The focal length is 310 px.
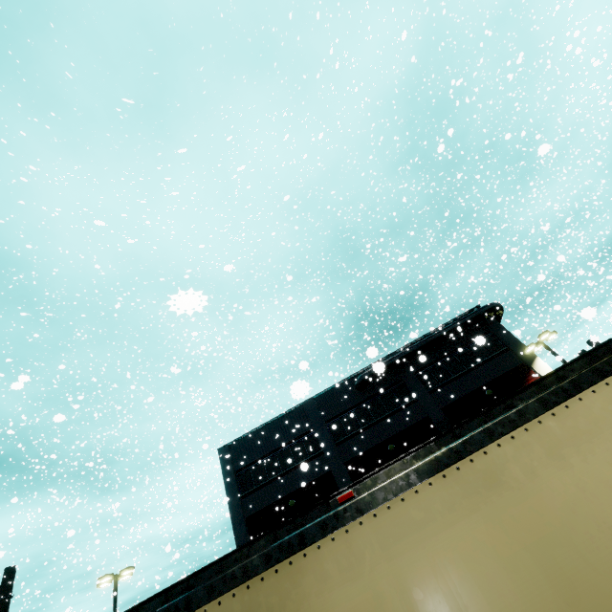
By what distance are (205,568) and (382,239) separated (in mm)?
8805

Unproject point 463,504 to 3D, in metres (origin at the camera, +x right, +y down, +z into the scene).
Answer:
(1.13, 1.42, 2.19)

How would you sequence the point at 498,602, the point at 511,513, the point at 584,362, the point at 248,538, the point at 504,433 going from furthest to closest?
1. the point at 248,538
2. the point at 584,362
3. the point at 504,433
4. the point at 511,513
5. the point at 498,602

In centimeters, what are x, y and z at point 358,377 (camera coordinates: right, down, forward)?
(420, 574, 2464)

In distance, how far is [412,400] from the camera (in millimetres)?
23125

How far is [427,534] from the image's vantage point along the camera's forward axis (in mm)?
2152

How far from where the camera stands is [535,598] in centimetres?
183

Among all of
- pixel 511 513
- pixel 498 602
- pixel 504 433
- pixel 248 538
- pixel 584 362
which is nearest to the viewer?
pixel 498 602

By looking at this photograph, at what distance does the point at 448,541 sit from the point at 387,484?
1.63 ft

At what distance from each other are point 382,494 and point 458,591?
0.66 metres

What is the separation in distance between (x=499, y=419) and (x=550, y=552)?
2.69 ft

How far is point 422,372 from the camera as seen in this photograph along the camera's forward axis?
24203mm

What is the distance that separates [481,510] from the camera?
214 centimetres

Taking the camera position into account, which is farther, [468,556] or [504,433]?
[504,433]

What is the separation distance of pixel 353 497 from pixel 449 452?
0.84m

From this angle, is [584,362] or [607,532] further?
[584,362]

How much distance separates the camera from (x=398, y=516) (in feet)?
7.41

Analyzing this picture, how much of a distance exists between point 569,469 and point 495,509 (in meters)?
0.59

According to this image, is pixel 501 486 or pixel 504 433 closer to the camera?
pixel 501 486

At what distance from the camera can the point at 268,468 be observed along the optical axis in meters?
23.5

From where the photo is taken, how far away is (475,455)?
234 cm

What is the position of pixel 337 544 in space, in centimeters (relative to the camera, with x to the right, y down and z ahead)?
(23, 177, 227)

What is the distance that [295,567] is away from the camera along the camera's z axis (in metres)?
2.27
